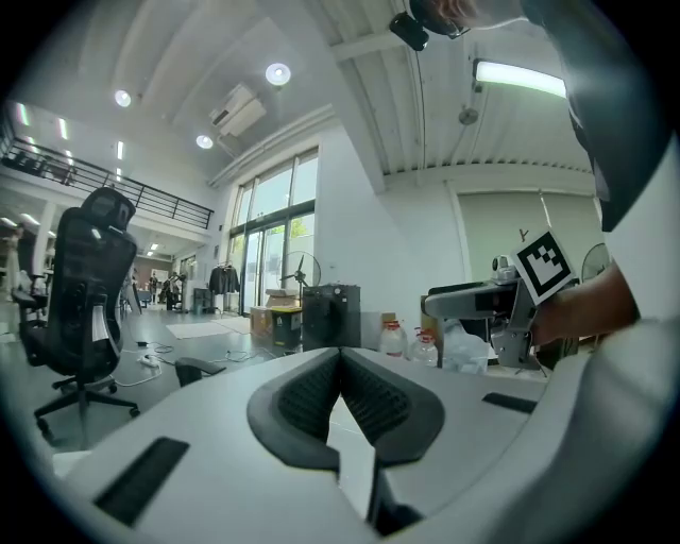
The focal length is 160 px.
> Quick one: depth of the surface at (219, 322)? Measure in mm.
I'd say 3304 mm.
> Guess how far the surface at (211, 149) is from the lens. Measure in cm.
Roughly 409.8 cm.
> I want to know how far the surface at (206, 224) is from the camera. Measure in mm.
Looks like 5152 mm.
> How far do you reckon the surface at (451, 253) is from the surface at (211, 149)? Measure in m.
Just about 7.851 m.
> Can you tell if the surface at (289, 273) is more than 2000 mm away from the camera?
Yep
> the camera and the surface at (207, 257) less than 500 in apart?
Yep
